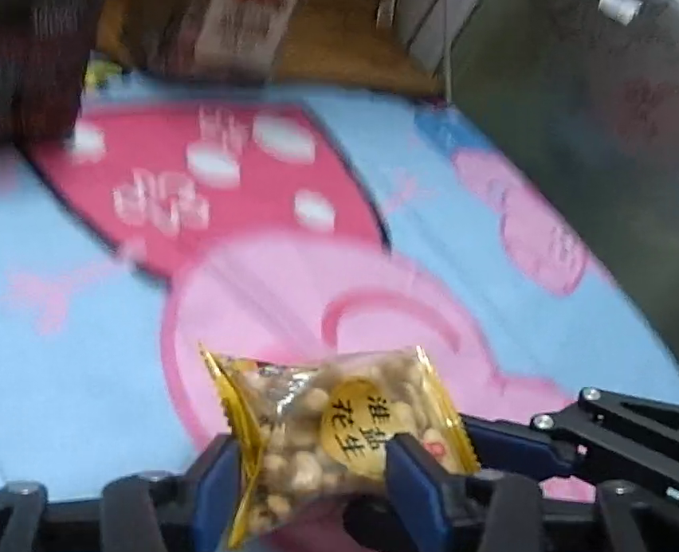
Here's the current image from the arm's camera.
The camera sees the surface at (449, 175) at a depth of 42.3 cm.
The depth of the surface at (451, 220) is 37.0 cm.
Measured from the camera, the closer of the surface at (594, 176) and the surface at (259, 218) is the surface at (259, 218).
